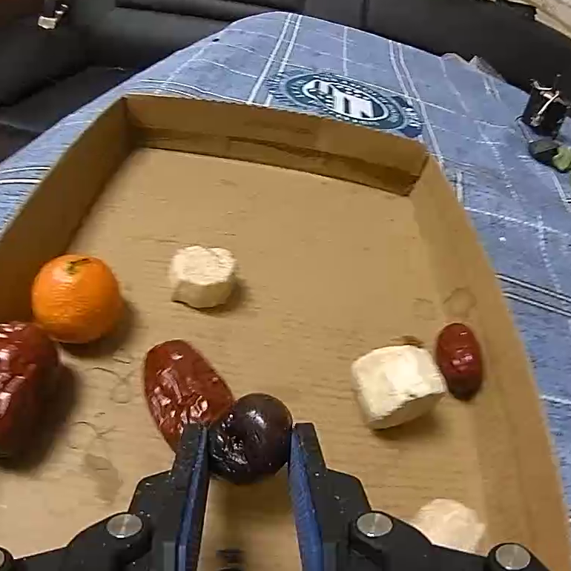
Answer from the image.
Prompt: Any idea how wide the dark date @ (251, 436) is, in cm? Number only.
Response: 2.2

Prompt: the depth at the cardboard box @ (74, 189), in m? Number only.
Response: 0.211

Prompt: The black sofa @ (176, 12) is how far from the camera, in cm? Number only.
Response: 119.0

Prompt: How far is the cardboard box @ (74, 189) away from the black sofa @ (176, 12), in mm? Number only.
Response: 1334

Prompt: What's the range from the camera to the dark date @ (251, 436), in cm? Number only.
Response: 11.5

